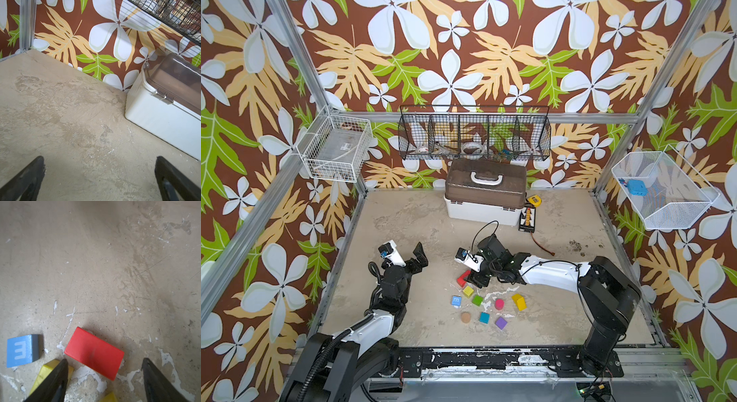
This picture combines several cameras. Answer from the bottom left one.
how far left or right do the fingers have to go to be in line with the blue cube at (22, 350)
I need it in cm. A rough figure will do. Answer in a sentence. The lateral move that lines the hand up with the blue cube at (22, 350) is 10 cm left.
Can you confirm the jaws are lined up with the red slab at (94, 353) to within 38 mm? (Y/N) Y
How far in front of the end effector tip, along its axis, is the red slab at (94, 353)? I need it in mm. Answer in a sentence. The red slab at (94, 353) lies ahead of the gripper tips, along the gripper axis, by 23 mm.
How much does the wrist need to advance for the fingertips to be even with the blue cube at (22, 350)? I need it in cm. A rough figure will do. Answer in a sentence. Along where the gripper points, the separation between its tips and the blue cube at (22, 350) is 3 cm.
